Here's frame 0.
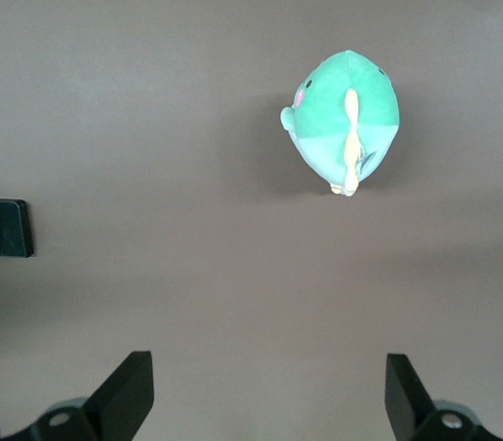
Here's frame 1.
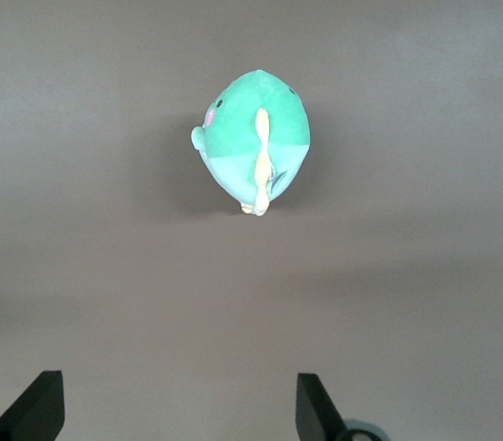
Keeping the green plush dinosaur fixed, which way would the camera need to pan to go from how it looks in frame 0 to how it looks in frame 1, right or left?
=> Right
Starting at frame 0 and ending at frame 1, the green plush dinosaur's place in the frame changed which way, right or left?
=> Left
